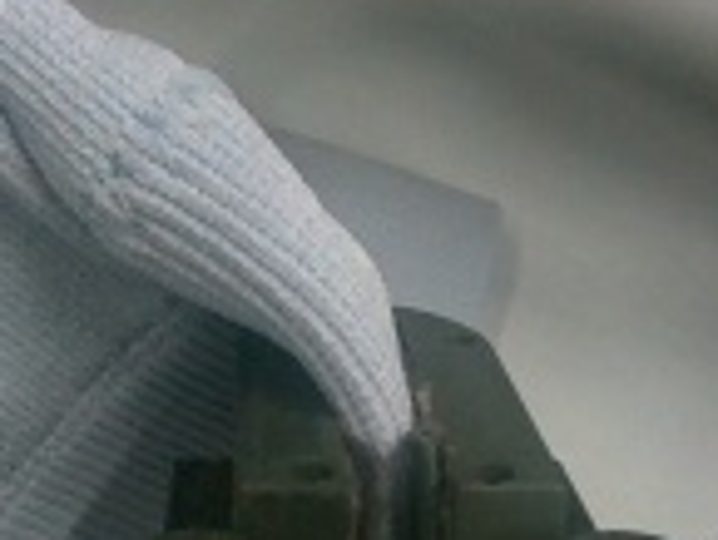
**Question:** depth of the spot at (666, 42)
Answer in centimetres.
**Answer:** ~26.0 centimetres

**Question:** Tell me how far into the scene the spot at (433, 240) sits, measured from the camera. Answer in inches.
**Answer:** ~8.2 inches

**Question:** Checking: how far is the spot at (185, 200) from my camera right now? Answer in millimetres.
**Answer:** ~93 millimetres

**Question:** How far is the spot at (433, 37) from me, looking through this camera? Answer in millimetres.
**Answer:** ~244 millimetres

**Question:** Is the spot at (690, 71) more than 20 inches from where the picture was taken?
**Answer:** no

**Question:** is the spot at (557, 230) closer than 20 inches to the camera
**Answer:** yes

